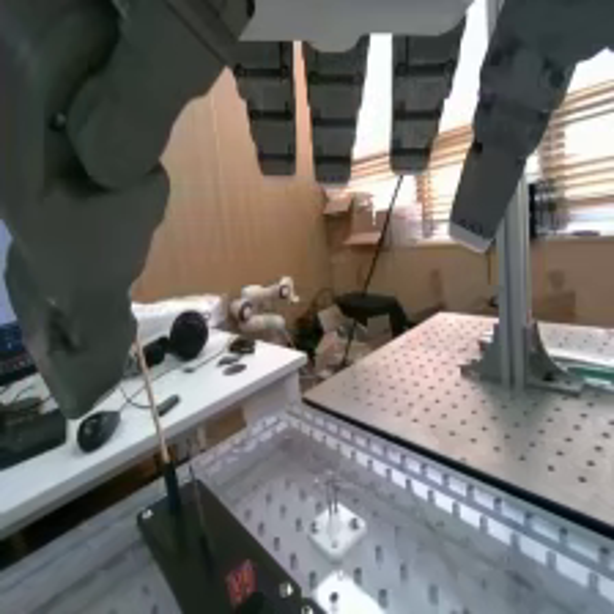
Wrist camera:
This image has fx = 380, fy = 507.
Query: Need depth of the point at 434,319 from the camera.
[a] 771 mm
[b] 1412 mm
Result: a
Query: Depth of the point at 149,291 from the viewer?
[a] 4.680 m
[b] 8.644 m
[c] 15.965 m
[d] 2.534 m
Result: d
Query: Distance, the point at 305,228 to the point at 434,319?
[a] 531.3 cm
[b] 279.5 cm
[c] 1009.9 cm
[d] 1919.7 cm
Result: b
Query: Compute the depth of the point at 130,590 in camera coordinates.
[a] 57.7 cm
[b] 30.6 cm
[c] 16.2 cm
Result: b
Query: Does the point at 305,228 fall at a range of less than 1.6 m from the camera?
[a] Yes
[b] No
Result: b
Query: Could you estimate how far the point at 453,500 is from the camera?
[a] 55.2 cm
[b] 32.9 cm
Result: b
